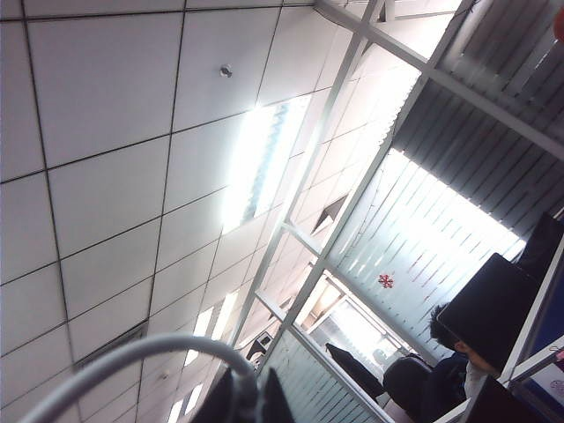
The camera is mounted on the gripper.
Quick one: depth of the spot at pixel 328,103 in feet? A rough figure will do. Spell it out.
=> Seven feet
which is nearer, the spot at pixel 19,345 or the spot at pixel 165,292
=> The spot at pixel 19,345
Would you say the spot at pixel 233,397 lies more than 0.54 feet from where the camera is?
=> Nope
Please tell me the depth of the spot at pixel 334,67 as seen from the camera. (Unit: feet) A rough figure will do. Spell it out.
=> Eight feet
If I'm looking through this camera, how far away is the spot at pixel 365,229 in feet? A rough figure will do. Spell it out.
=> Eight feet
